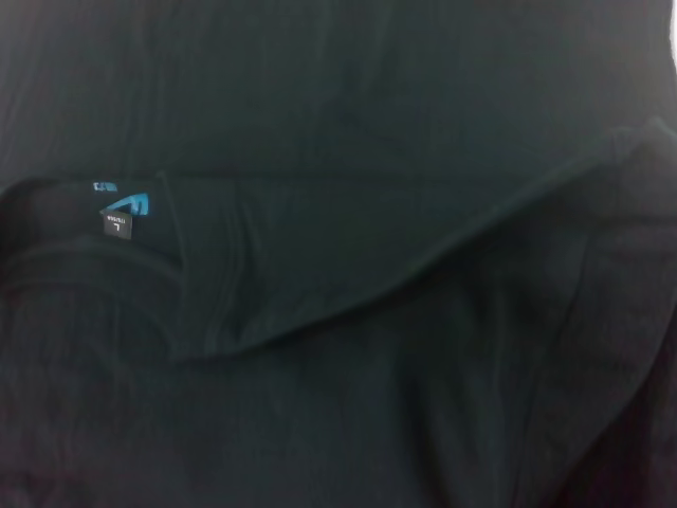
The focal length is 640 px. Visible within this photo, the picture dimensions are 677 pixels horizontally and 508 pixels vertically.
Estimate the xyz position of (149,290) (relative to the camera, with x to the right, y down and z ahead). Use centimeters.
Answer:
(-9.5, 1.7, 31.3)

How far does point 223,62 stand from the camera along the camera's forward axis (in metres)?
0.345

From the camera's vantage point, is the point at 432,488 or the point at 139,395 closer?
the point at 432,488

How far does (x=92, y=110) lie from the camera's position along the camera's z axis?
38.9cm

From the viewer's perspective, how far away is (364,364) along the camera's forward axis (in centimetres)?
24.4

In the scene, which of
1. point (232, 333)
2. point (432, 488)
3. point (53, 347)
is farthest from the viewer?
point (53, 347)

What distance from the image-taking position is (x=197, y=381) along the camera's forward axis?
0.280 m

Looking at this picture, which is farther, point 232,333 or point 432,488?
point 232,333

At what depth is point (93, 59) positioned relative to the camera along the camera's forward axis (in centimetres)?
40.8

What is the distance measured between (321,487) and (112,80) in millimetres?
277

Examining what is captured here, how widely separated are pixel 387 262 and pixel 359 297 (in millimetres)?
18

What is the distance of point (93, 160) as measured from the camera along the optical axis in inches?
14.61

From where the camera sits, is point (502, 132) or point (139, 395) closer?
point (502, 132)

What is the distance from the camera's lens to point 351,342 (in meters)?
0.250

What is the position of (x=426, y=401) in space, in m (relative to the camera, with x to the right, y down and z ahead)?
(0.029, 0.052, 0.228)

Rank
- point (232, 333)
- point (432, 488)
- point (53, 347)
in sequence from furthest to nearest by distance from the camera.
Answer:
point (53, 347), point (232, 333), point (432, 488)

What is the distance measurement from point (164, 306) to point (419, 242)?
0.427 feet

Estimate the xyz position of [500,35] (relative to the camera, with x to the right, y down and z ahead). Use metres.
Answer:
(0.065, -0.091, 0.267)

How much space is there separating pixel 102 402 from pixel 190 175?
0.388 feet

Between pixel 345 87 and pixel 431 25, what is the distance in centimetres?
4.6

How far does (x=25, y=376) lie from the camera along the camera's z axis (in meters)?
0.335

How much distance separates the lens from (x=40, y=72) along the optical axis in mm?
435

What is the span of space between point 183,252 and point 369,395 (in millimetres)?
125
